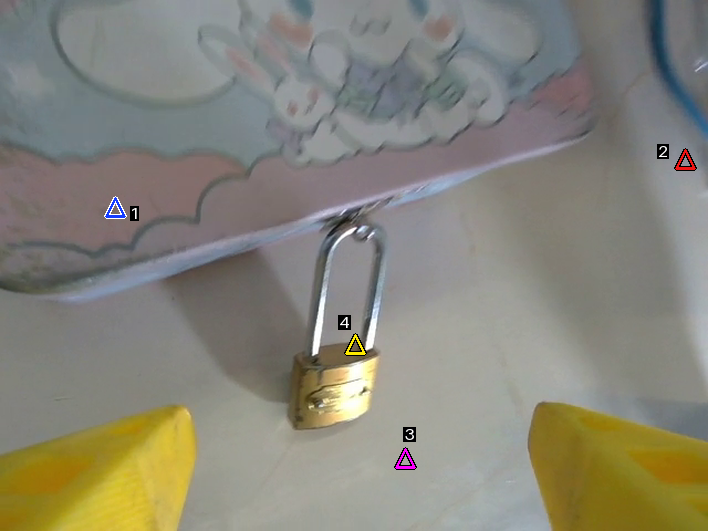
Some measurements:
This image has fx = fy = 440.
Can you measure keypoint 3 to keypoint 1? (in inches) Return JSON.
{"estimate_in": 5.9}
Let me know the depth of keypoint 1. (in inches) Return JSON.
{"estimate_in": 2.8}
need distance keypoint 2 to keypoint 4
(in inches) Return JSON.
{"estimate_in": 13.3}
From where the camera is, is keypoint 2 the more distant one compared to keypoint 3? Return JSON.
{"estimate": true}
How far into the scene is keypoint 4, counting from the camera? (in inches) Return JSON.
{"estimate_in": 6.1}
